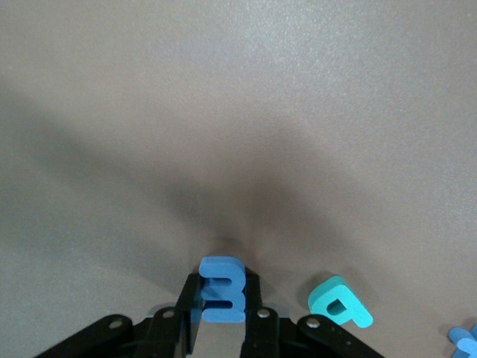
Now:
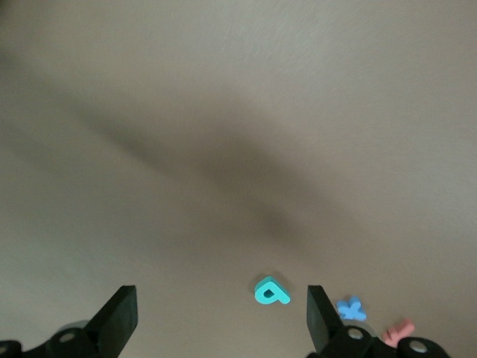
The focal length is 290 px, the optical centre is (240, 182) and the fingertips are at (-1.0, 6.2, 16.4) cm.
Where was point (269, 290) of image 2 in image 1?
[338, 301]
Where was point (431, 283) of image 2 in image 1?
out of view
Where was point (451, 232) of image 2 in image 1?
out of view
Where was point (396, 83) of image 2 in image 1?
out of view
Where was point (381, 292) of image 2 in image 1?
out of view
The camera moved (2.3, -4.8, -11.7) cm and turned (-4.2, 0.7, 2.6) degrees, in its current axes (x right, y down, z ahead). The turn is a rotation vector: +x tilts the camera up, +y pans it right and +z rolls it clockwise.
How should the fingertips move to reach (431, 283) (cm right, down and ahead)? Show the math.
In image 1: out of view, so can't triangulate
Estimated depth ~ 27.3 cm
Right of the camera ~ 18.2 cm
Down from the camera ~ 9.7 cm
Offset = (right, down, depth) - fingertips = (18.2, 9.7, 27.3) - (-1.0, 6.2, 16.4) = (19.2, 3.5, 10.9) cm
Would the fingertips close on that exact spot? no
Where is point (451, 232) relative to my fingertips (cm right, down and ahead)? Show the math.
In image 1: out of view, so can't triangulate
Estimated depth ~ 25.4 cm
Right of the camera ~ 18.7 cm
Down from the camera ~ 4.4 cm
Offset = (right, down, depth) - fingertips = (18.7, 4.4, 25.4) - (-1.0, 6.2, 16.4) = (19.7, -1.8, 9.0) cm
Would the fingertips close on that exact spot? no
